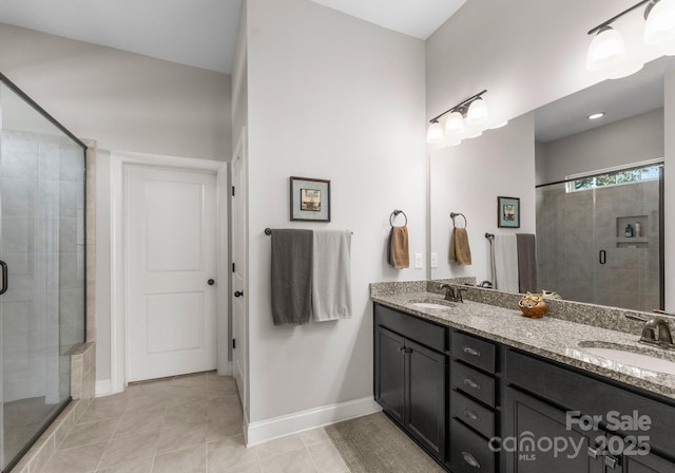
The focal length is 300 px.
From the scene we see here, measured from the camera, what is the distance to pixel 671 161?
129 cm

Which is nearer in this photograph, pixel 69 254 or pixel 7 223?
pixel 7 223

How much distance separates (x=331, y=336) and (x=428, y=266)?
3.29ft

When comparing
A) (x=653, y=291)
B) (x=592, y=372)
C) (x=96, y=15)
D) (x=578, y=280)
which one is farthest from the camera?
(x=96, y=15)

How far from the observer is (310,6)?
7.11 feet

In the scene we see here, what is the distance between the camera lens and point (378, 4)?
7.25 ft

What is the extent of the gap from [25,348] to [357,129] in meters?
2.66

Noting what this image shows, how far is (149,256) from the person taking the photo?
2926 millimetres

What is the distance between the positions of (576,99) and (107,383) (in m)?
4.05

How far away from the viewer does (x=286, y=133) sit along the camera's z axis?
6.88 ft

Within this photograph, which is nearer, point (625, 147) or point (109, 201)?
point (625, 147)

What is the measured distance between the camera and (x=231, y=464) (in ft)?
5.90

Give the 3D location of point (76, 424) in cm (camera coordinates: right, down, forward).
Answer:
(-192, 139, 221)

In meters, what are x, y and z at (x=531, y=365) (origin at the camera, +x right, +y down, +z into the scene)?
(0.77, 0.52, 1.20)

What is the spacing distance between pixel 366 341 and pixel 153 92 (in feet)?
9.90

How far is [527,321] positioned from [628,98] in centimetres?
118

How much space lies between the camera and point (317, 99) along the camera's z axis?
2199mm

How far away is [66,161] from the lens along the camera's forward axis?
92.9 inches

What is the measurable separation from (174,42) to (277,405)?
3.15m

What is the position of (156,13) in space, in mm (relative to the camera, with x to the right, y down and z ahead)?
(-1426, -1759, 2363)

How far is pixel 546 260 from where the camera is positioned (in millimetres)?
1760

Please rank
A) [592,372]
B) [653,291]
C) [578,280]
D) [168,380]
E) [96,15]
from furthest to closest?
[168,380] > [96,15] > [578,280] > [653,291] > [592,372]
